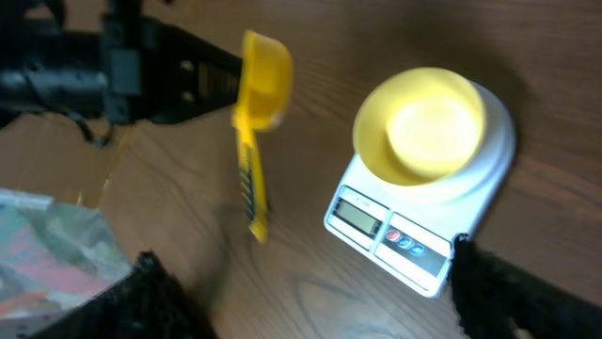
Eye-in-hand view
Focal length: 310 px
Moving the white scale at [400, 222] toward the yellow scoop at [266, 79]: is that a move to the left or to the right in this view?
left
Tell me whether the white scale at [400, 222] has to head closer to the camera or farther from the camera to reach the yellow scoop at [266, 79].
closer
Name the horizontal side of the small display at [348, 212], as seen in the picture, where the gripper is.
left
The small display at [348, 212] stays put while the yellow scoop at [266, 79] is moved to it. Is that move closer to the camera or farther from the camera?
farther
